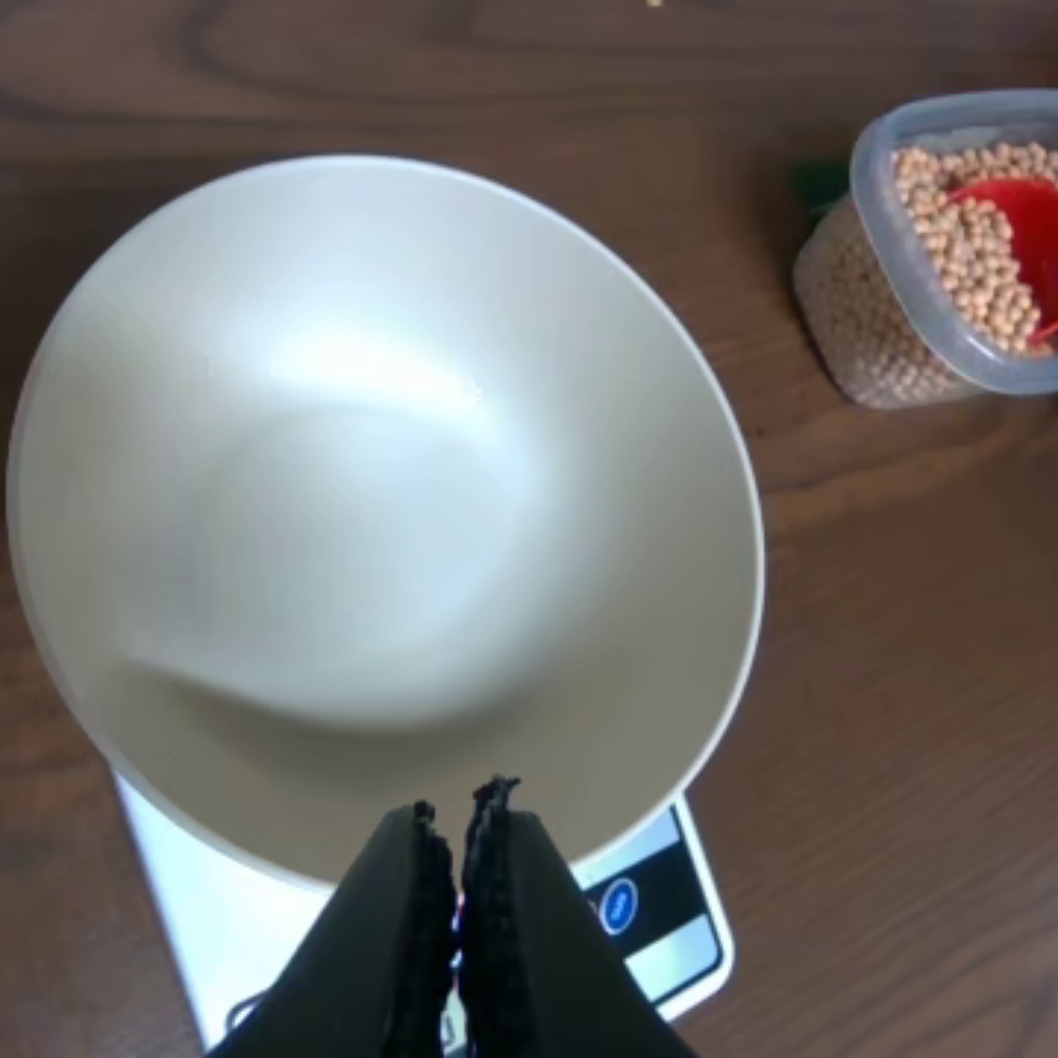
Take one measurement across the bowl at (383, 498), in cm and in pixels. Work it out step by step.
Real size ≈ 16.6 cm
Opposite edges: (12, 549), (755, 479)
Size in the image = √((755 - 12)² + (549 - 479)²) = 746 px
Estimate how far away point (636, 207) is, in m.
0.389
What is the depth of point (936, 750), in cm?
36.0
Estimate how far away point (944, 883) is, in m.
0.344
